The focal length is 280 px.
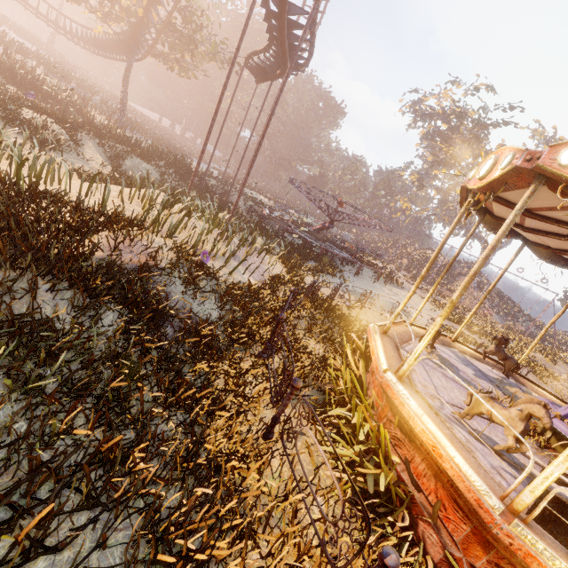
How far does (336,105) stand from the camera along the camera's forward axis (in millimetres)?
69938

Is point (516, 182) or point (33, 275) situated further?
point (516, 182)

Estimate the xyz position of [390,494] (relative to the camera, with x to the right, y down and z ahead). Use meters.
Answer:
(1.55, 3.08, 4.14)

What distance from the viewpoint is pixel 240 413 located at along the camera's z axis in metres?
4.44

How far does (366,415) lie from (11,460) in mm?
4136

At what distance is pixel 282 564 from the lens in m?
2.67

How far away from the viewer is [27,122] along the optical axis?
12625mm

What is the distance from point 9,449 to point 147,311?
2648mm

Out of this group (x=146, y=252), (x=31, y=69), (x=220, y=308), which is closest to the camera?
(x=146, y=252)

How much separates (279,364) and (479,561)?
421 centimetres

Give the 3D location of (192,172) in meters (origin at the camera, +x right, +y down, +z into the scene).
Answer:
(-7.41, -8.99, 22.92)

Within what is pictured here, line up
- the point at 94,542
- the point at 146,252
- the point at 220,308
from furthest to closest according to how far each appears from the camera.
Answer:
the point at 220,308, the point at 146,252, the point at 94,542

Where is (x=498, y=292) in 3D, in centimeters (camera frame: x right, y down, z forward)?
(3384, 133, 4484)

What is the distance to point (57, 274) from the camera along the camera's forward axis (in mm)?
4207

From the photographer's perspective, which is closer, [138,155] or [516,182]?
[516,182]

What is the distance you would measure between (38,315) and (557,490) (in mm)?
6007

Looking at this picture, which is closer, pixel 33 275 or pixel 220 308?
pixel 33 275

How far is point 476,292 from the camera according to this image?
41625 millimetres

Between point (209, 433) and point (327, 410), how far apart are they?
2.57 meters

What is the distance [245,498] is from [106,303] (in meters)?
3.48

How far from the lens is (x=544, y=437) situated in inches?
201

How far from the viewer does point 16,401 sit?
2.65 metres

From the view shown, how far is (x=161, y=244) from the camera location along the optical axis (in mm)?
6938
